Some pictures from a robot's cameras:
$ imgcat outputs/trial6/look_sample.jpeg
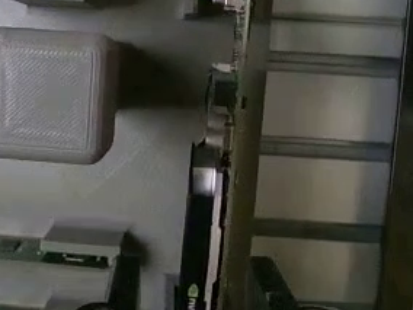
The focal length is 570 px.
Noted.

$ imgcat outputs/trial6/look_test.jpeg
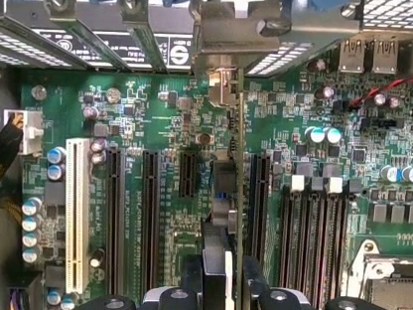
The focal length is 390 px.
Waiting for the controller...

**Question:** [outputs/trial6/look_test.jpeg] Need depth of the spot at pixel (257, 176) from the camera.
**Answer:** 8.6 in

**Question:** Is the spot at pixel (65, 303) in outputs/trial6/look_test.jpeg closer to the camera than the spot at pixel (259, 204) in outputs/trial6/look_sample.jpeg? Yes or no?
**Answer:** Yes

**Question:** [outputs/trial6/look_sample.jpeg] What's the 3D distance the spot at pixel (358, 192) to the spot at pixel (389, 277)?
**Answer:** 1.6 in

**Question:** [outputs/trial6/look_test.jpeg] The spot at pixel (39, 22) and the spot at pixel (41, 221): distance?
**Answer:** 5.4 in

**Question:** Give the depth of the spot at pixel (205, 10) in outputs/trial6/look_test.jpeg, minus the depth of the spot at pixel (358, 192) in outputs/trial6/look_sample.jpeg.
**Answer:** -6.6 in

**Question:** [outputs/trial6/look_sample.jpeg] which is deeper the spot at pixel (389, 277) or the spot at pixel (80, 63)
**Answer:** The spot at pixel (389, 277)

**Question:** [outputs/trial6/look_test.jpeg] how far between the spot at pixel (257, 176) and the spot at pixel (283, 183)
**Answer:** 0.7 in

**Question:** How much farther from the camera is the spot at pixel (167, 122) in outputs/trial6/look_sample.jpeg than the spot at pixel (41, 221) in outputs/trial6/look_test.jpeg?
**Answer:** 1.7 in

